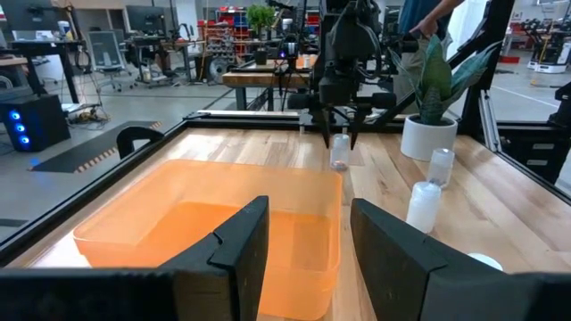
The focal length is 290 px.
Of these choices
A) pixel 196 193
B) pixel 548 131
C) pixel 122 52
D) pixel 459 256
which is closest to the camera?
pixel 459 256

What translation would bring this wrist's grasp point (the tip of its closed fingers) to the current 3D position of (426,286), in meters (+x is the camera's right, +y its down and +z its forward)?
(0.019, 0.007, -0.050)

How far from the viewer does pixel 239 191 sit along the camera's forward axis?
429mm

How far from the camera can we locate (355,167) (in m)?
0.56

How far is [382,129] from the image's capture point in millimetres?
738

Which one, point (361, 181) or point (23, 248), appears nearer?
point (23, 248)

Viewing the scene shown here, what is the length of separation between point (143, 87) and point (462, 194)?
5208 millimetres

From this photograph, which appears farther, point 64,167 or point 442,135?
point 64,167

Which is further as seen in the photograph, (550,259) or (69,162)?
(69,162)

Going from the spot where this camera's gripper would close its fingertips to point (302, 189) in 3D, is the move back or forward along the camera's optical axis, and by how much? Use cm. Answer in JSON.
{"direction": "forward", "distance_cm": 29.8}

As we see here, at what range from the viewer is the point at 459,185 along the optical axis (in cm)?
48.8

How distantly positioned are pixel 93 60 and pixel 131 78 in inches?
25.69

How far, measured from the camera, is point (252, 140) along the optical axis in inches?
27.26

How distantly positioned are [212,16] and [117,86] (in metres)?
1.91

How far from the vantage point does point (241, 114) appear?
2.718 ft

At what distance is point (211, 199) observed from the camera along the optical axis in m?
0.44

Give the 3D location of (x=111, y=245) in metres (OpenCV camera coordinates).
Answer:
(-0.160, 0.075, 0.260)

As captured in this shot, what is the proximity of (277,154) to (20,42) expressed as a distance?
12.736ft

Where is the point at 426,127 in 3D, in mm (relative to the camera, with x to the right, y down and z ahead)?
(267, -68, 556)

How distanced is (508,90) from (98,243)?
4.85 metres

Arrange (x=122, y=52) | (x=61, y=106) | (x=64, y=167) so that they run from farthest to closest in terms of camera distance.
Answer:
(x=122, y=52)
(x=61, y=106)
(x=64, y=167)

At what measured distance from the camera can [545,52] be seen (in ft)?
13.08

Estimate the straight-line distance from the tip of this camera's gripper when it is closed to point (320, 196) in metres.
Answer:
0.30

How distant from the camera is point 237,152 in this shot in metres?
0.63

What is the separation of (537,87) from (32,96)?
6.04m

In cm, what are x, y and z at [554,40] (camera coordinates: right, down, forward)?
(362.4, -166.6, 389.3)

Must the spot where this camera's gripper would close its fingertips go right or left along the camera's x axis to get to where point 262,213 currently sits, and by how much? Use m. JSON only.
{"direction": "left", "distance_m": 0.018}
